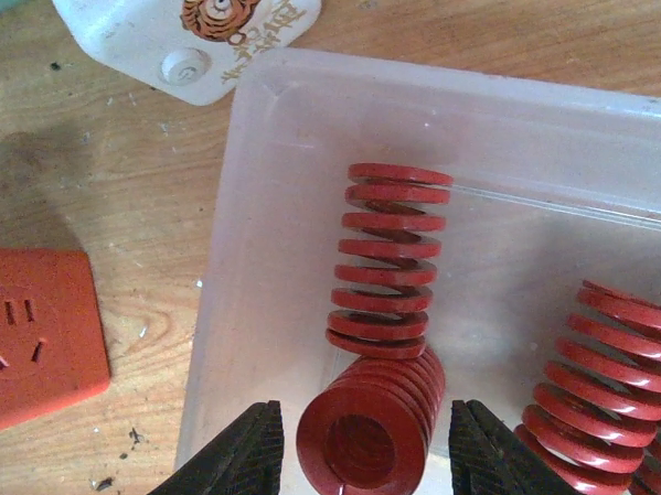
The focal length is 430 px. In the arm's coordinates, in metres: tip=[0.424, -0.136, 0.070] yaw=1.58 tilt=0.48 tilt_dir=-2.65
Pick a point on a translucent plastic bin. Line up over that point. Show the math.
Translucent plastic bin: pixel (582, 182)
Where the gripper would land: (363, 421)
Gap right in the picture ≈ 0.054 m
Gap up in the picture ≈ 0.057 m
Picture right, in the arm's axes = (cos(yaw), sin(yaw)) = (cos(1.58), sin(1.58)) = (-0.009, 1.000)
Picture up, in the arm's axes = (-sin(yaw), cos(yaw)) = (-1.000, -0.009)
Move = gap right × picture right + gap up × picture up = 0.054 × (-0.009, 1.000) + 0.057 × (-1.000, -0.009) = (-0.057, 0.053) m
Target = tip + move = (0.424, -0.136) + (-0.057, 0.053) = (0.367, -0.083) m
Distance to move = √((-0.057)² + 0.053²) = 0.078 m
Lined up already (within 0.02 m)? 0.078 ≥ 0.02, so no
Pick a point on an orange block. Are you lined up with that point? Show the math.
Orange block: pixel (55, 368)
Where the gripper would land: (363, 421)
Gap right in the picture ≈ -0.120 m
Gap up in the picture ≈ -0.002 m
Picture right, in the arm's axes = (cos(yaw), sin(yaw)) = (cos(1.58), sin(1.58)) = (-0.009, 1.000)
Picture up, in the arm's axes = (-sin(yaw), cos(yaw)) = (-1.000, -0.009)
Move = gap right × picture right + gap up × picture up = -0.120 × (-0.009, 1.000) + (-0.002) × (-1.000, -0.009) = (0.003, -0.120) m
Target = tip + move = (0.424, -0.136) + (0.003, -0.120) = (0.427, -0.256) m
Distance to move = √(0.003² + (-0.120)²) = 0.120 m
Lined up (within 0.02 m)? 0.120 ≥ 0.02, so no
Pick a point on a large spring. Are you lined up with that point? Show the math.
Large spring: pixel (599, 410)
Where the gripper would land: (363, 421)
Gap right in the picture ≈ 0.054 m
Gap up in the picture ≈ -0.002 m
Picture right, in the arm's axes = (cos(yaw), sin(yaw)) = (cos(1.58), sin(1.58)) = (-0.009, 1.000)
Picture up, in the arm's axes = (-sin(yaw), cos(yaw)) = (-1.000, -0.009)
Move = gap right × picture right + gap up × picture up = 0.054 × (-0.009, 1.000) + (-0.002) × (-1.000, -0.009) = (0.002, 0.054) m
Target = tip + move = (0.424, -0.136) + (0.002, 0.054) = (0.426, -0.082) m
Distance to move = √(0.002² + 0.054²) = 0.054 m
Lined up (within 0.02 m)? 0.054 ≥ 0.02, so no
